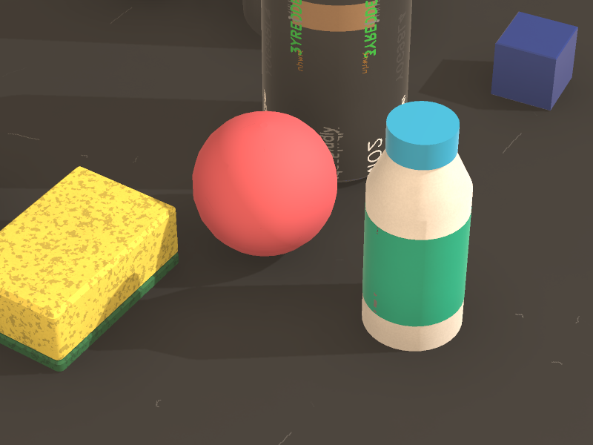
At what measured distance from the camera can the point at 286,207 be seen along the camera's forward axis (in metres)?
0.776

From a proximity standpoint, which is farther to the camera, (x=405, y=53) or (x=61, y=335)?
(x=405, y=53)

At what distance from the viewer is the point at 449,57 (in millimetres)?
941

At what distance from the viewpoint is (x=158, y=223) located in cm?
78.5

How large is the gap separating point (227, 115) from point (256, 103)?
0.018 metres

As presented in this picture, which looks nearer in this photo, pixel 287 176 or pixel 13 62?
pixel 287 176

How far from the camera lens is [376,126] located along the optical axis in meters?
0.837

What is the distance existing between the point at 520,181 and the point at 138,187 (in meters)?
0.188

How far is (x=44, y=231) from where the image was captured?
0.779m

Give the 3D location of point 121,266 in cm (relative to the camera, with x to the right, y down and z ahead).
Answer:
(-7.7, 1.9, 76.9)

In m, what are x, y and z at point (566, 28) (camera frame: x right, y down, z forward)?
(0.139, -0.100, 0.904)

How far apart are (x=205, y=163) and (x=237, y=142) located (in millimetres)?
19

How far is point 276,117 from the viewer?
791mm

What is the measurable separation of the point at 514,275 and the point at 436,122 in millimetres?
120

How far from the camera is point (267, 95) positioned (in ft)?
2.771

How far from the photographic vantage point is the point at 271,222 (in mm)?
778

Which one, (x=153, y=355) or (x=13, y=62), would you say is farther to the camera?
(x=13, y=62)
